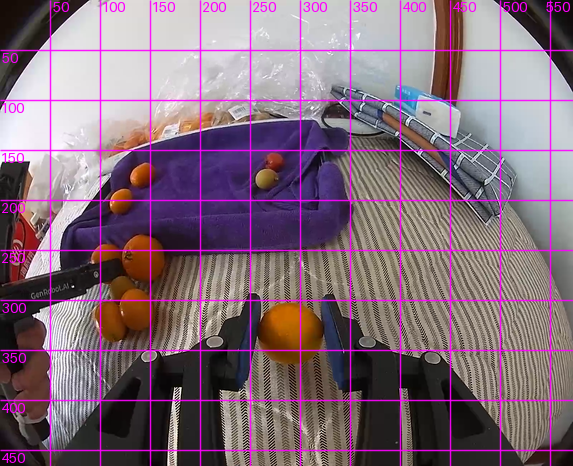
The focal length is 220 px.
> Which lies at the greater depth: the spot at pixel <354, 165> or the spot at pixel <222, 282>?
the spot at pixel <354, 165>
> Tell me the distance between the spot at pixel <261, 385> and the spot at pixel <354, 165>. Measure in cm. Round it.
26 centimetres
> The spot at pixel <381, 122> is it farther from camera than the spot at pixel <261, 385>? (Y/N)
Y
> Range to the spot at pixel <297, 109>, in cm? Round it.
30 centimetres
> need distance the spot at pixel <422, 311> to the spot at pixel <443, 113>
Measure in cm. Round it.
32 centimetres
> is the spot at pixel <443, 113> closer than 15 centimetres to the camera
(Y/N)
N
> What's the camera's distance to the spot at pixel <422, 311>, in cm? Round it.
14 centimetres
